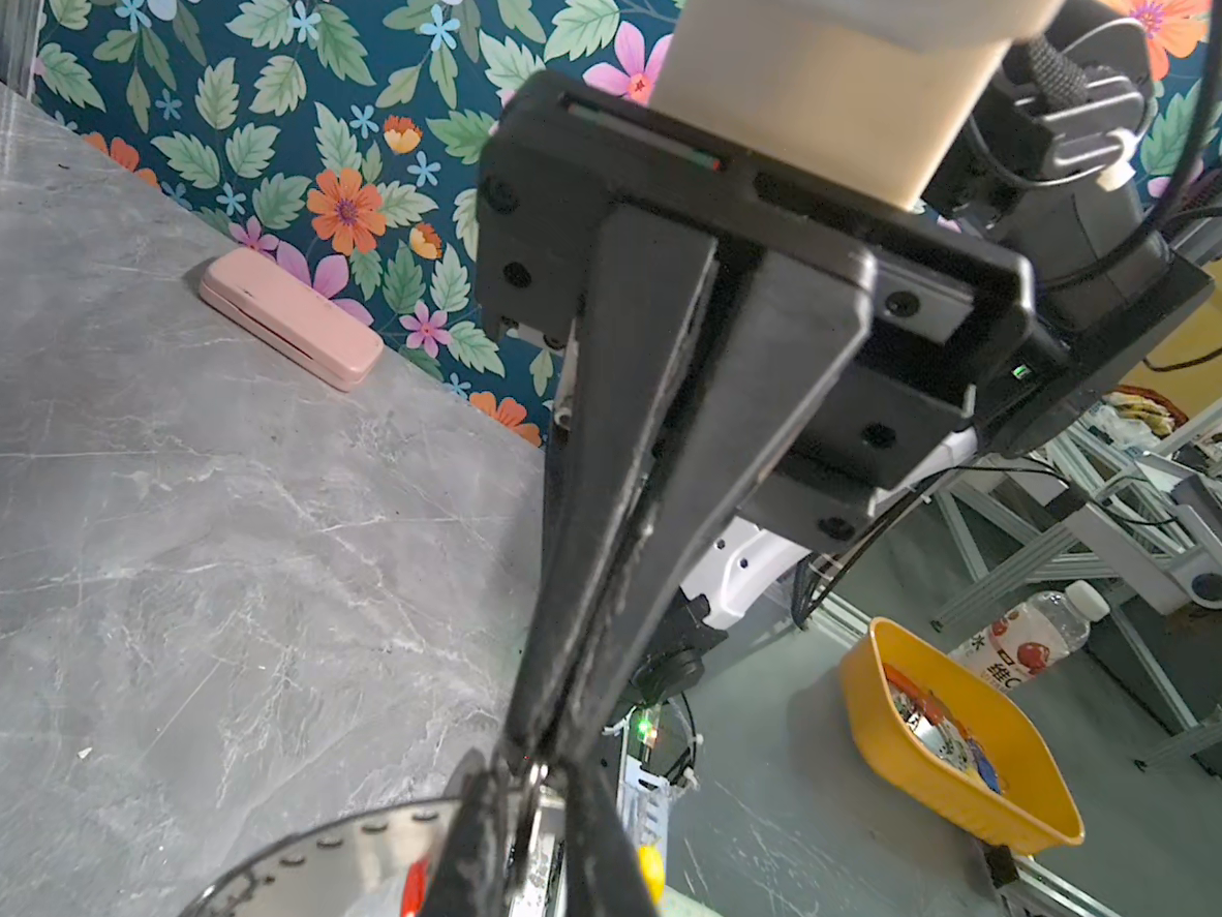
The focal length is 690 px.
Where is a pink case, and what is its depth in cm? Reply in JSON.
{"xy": [253, 291], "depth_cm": 62.9}
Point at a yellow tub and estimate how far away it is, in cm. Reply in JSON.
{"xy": [1032, 821], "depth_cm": 63.9}
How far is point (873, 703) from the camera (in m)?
0.672
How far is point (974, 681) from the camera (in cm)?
77.1
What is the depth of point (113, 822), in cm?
34.5
